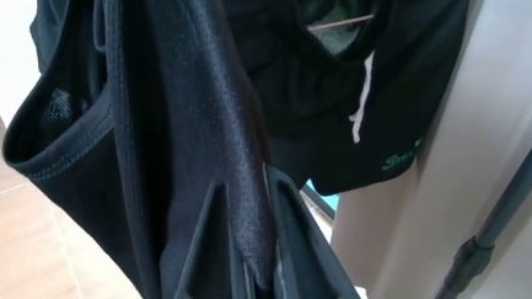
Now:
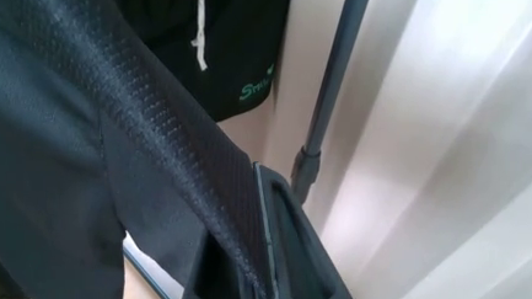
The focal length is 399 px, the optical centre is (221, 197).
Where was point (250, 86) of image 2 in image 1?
[394, 157]
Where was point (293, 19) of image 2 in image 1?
[452, 98]
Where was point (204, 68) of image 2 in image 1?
[357, 140]
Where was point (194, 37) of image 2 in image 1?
[353, 113]
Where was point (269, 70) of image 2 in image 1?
[417, 143]
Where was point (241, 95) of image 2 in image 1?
[384, 165]
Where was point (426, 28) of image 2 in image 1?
out of view
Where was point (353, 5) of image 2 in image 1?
out of view
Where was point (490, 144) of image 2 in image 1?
out of view
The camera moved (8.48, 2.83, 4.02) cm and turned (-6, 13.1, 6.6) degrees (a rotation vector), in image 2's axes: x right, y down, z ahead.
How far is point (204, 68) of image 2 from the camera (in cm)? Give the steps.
Match in image 1: (357, 140)
Lens distortion: small
Without the rotation = (357, 140) rotated by (6, -13.1, -6.6) degrees = (253, 90)
Disparity in x = 253 - 204 = 49 px
Pixels from centre = 253 - 221 = 32 px
Depth = (focal length * move right - pixels from centre * move ahead) / disparity = (399 * 8.48 - 32 * 4.02) / 49 = (3383.52 - 128.64) / 49 = 3254.88 / 49 = 66.4 cm
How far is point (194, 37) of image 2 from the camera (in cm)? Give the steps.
Match in image 1: (353, 113)
Lens distortion: small
Without the rotation = (353, 113) rotated by (6, -13.1, -6.6) degrees = (247, 64)
Disparity in x = 247 - 194 = 53 px
Pixels from centre = 247 - 221 = 26 px
Depth = (focal length * move right - pixels from centre * move ahead) / disparity = (399 * 8.48 - 26 * 4.02) / 53 = (3383.52 - 104.52) / 53 = 3279 / 53 = 61.9 cm
